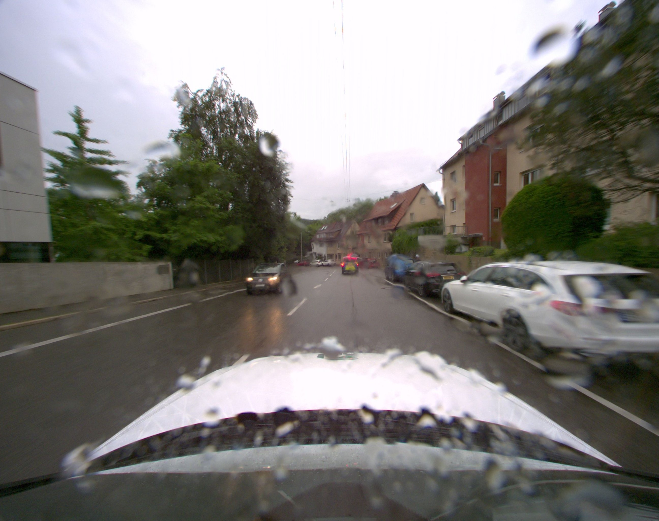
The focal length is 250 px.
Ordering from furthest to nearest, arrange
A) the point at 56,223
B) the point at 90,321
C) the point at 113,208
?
the point at 113,208 → the point at 56,223 → the point at 90,321

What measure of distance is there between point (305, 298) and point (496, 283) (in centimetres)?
661

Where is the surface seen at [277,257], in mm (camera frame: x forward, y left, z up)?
(30418, 7025, 229)

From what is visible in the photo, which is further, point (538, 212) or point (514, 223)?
point (514, 223)

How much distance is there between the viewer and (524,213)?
8437mm

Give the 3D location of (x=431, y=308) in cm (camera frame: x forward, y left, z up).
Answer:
(750, -296, -148)

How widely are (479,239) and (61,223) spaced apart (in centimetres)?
2531

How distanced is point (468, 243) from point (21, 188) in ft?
83.3

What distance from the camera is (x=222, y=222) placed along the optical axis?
1760 cm

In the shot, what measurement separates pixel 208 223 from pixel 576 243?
18.4 metres

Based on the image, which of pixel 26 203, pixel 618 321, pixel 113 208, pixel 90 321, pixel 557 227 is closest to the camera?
pixel 618 321

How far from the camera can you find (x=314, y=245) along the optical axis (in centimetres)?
7063

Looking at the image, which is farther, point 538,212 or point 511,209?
point 511,209

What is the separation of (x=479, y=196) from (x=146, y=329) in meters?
21.7

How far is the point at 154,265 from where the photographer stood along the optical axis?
12.2 meters

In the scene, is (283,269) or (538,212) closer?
(538,212)

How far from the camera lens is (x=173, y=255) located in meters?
14.9

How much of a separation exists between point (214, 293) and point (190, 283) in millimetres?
3803

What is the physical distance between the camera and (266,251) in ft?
90.7

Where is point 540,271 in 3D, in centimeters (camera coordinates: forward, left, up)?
(393, -329, -19)

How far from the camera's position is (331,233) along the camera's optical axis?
206 ft

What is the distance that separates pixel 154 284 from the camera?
12237 millimetres

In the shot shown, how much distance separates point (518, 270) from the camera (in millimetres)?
4377
